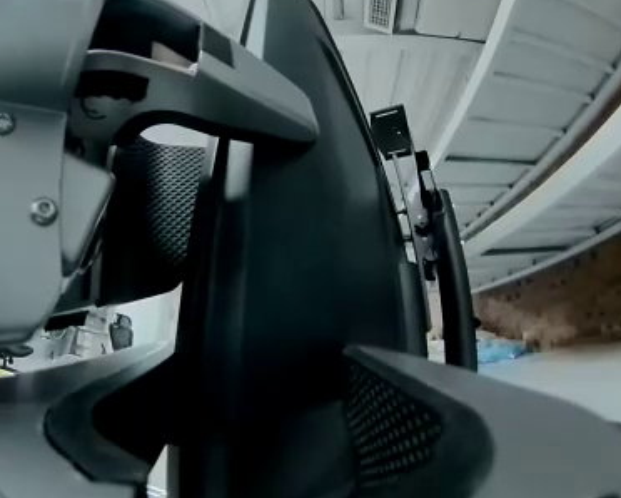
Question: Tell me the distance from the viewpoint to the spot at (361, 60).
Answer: 1532 millimeters

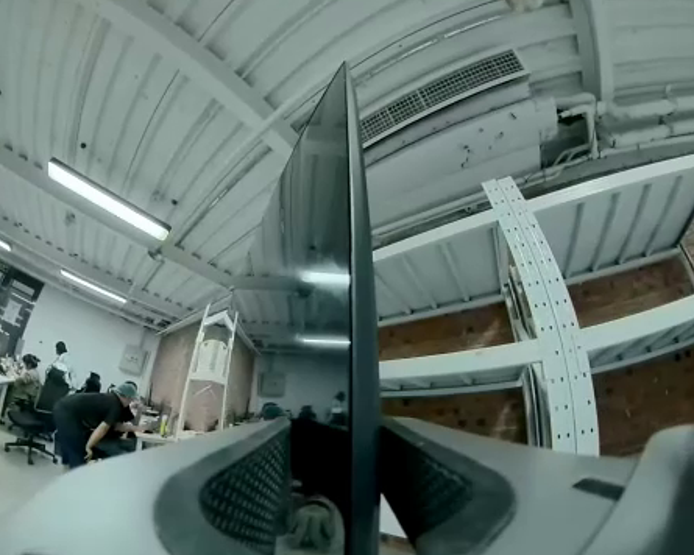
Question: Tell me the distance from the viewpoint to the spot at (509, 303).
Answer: 1025 millimeters

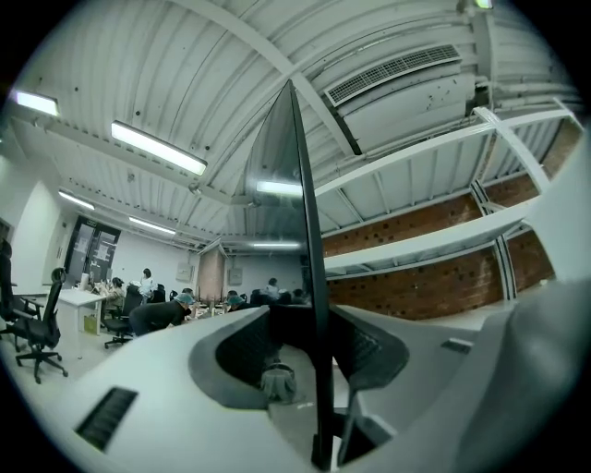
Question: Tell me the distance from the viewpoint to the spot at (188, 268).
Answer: 3758 millimeters

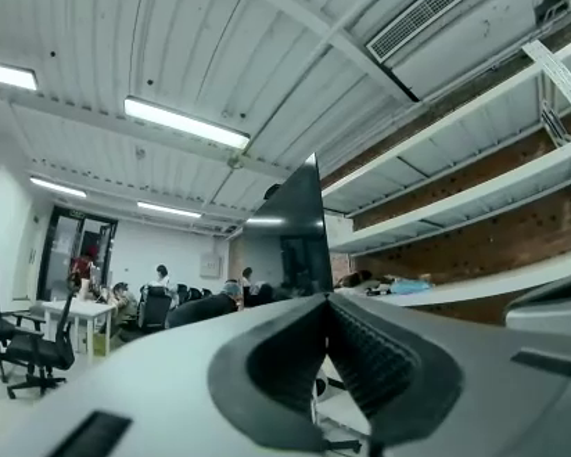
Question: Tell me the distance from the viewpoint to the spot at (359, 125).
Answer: 2188 millimeters

